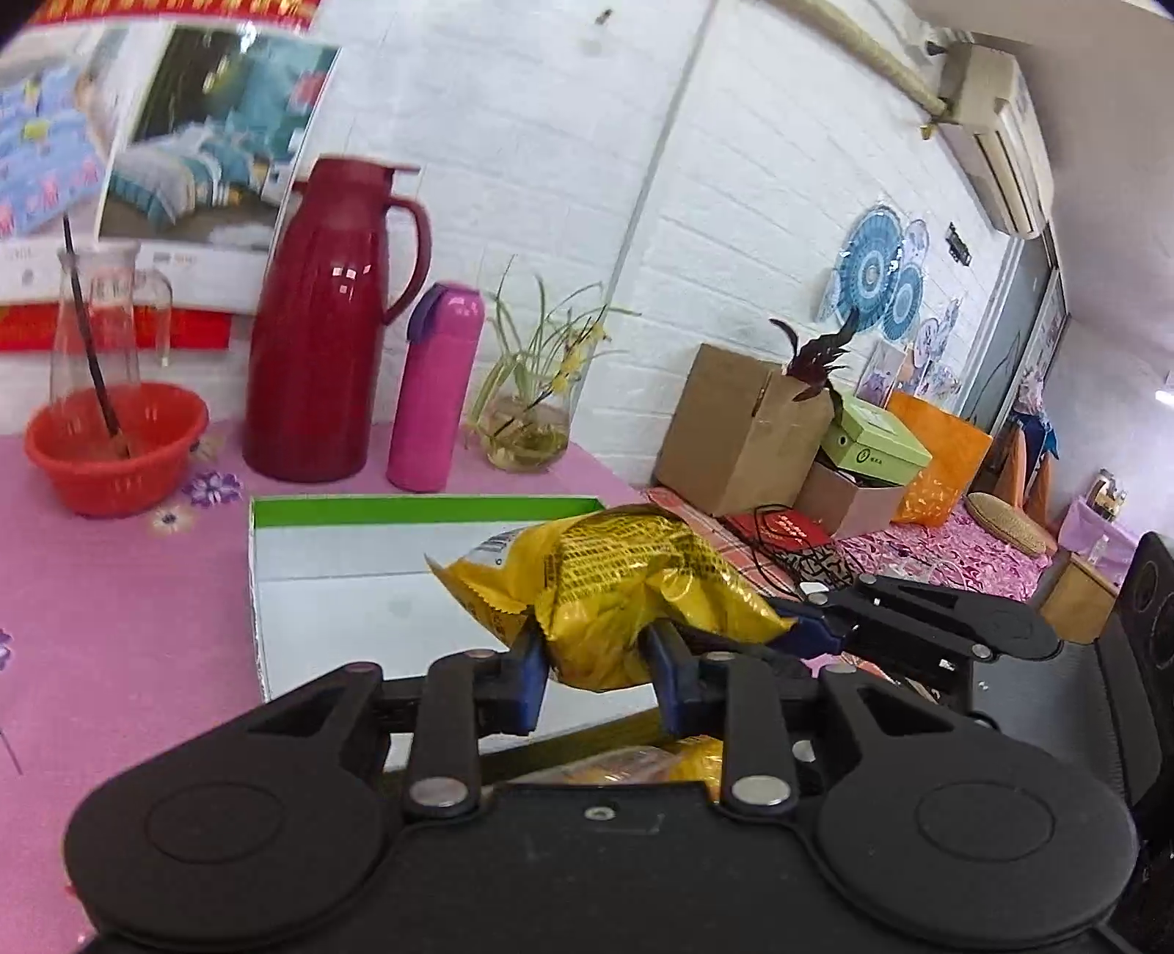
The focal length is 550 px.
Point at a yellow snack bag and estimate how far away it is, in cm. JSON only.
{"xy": [624, 588], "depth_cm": 14.3}
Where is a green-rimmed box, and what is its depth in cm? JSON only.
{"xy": [412, 580], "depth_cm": 38.9}
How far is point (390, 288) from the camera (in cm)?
52.6
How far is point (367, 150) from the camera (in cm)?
43.5
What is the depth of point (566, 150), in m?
0.555
